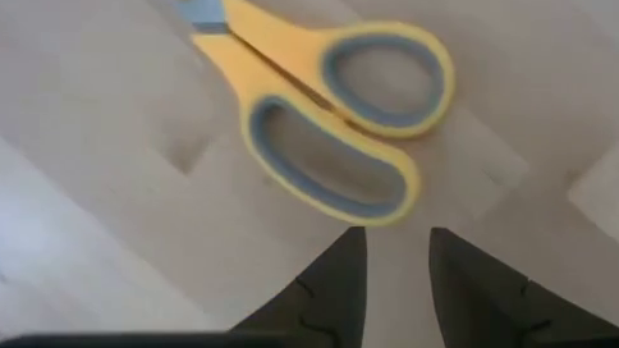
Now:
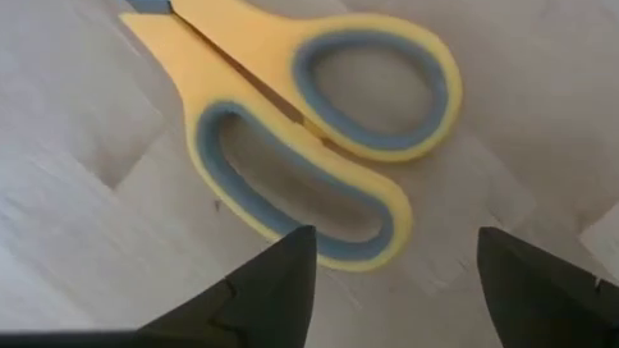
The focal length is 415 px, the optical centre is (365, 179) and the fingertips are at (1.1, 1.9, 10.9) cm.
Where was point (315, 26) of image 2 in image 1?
[338, 34]
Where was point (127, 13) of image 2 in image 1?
[194, 34]
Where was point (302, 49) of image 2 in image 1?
[328, 52]
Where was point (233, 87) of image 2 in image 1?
[276, 85]
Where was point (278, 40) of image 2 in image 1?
[309, 47]
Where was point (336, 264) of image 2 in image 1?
[361, 220]
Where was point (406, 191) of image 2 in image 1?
[415, 160]
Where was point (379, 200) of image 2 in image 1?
[394, 168]
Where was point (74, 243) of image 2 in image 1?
[156, 220]
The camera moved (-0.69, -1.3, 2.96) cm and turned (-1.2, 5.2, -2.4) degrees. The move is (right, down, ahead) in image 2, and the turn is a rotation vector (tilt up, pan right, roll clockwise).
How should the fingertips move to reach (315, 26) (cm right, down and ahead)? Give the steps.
Match in image 1: (338, 34)
Lens distortion: small
Corrected for the turn = (338, 34) rotated by (1.2, -5.2, 2.4) degrees = (306, 21)
Parallax in x = 306 - 315 = -9 px, too small to triangulate
Depth ~ 11.3 cm
Right of the camera = (x - centre x) * depth / focal length = (315 - 365) * 11.3 / 415 = -1.4 cm
Down from the camera = (y - centre y) * depth / focal length = (26 - 179) * 11.3 / 415 = -4.2 cm
From the fingertips = (right, down, depth) - fingertips = (-1.4, -4.2, 11.3) - (1.1, 1.9, 10.9) = (-2.5, -6.1, 0.4) cm
Would the fingertips close on that exact spot? no
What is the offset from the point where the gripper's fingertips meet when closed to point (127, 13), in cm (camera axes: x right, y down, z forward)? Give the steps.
Match in image 1: (194, 34)
Lens distortion: small
Corrected for the turn = (194, 34) rotated by (1.2, -5.2, 2.4) degrees = (153, 9)
Parallax in x = 153 - 127 = 26 px
Pixels from centre = 153 - 365 = -212 px
Depth = (focal length * move right - pixels from centre * move ahead) / parallax = (415 * (-0.69) - (-212) * 2.96) / 26 = (-286.35 - (-627.52)) / 26 = 341.17 / 26 = 13.1 cm
Right of the camera ~ -7.6 cm
Down from the camera ~ -5.4 cm
From the fingertips = (right, down, depth) - fingertips = (-7.6, -5.4, 13.1) - (1.1, 1.9, 10.9) = (-8.7, -7.3, 2.2) cm
Would the fingertips close on that exact spot? no
